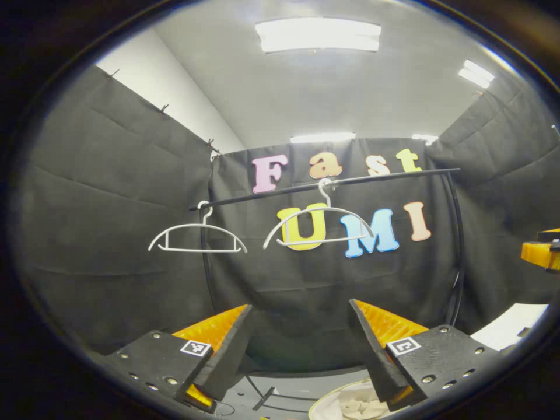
The surface at (209, 183) has a depth from the camera of 144.0 cm.
The depth of the surface at (343, 273) is 102.9 cm.
Given the surface at (424, 231) and the surface at (367, 88), the farther one from the lens is the surface at (367, 88).
Looking through the camera, the surface at (395, 286) is about 91.5 cm away.
The camera is separated from the surface at (398, 225) by 103.6 cm.
The depth of the surface at (252, 280) is 109.8 cm.
